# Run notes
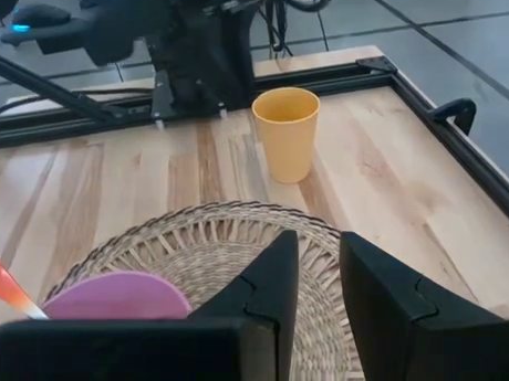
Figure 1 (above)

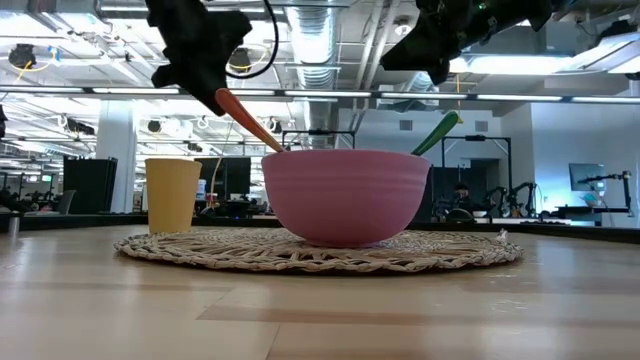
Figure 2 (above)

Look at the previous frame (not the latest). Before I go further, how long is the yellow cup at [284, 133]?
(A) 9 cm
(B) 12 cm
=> B
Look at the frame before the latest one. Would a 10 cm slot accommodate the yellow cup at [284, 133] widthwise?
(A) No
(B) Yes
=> B
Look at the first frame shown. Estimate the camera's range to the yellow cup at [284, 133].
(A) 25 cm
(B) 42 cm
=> B
